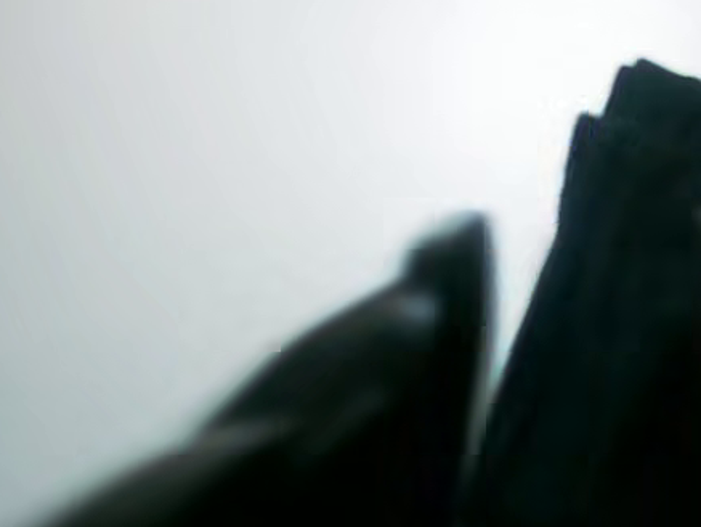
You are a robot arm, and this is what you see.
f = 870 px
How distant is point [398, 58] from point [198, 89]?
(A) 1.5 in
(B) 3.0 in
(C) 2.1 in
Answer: A
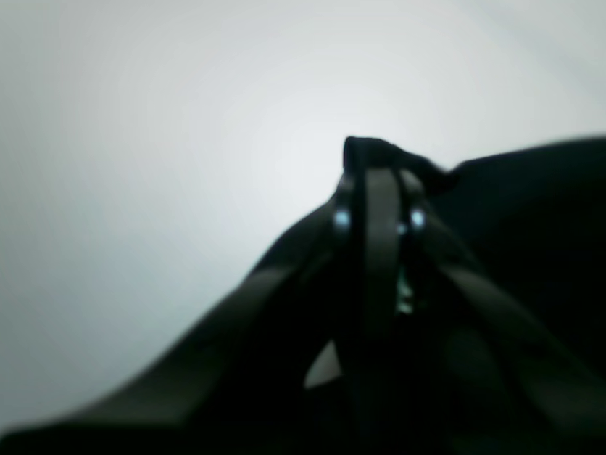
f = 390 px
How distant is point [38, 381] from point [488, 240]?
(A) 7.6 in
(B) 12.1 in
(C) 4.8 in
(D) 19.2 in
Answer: A
